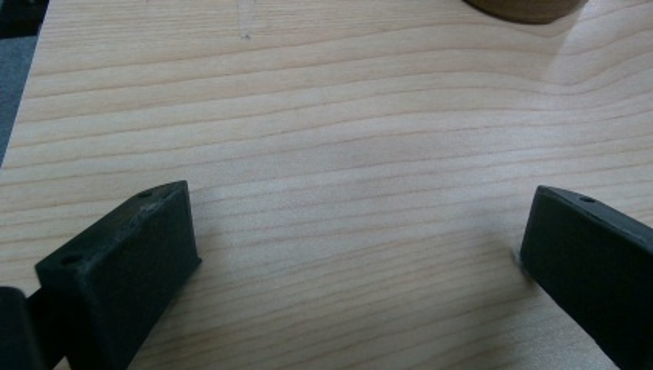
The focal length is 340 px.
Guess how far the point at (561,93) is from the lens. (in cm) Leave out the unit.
12.7
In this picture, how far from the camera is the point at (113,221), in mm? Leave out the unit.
65
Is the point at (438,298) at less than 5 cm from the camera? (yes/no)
no
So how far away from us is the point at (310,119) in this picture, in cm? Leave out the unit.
12.2
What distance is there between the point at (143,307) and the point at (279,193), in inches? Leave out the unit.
2.1
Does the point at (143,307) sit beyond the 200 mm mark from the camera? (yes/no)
no
